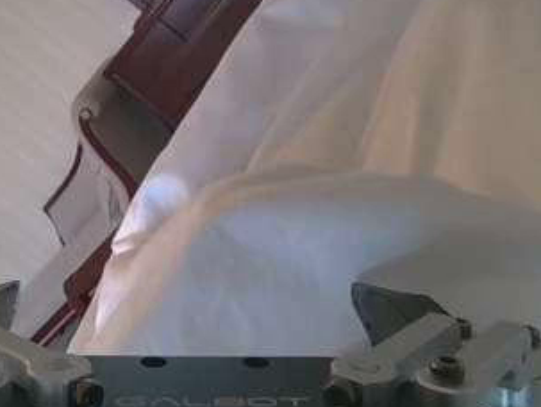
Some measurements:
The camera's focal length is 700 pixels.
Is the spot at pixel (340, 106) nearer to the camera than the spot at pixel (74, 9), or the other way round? the spot at pixel (340, 106)
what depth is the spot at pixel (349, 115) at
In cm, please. roughly 46.8 cm
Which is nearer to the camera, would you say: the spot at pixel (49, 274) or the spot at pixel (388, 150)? the spot at pixel (388, 150)
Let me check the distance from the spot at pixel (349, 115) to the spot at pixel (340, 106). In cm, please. roughly 1.7 cm
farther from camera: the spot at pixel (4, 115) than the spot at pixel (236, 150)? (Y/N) Y
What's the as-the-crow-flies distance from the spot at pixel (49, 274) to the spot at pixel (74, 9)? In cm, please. roughly 150.6 cm
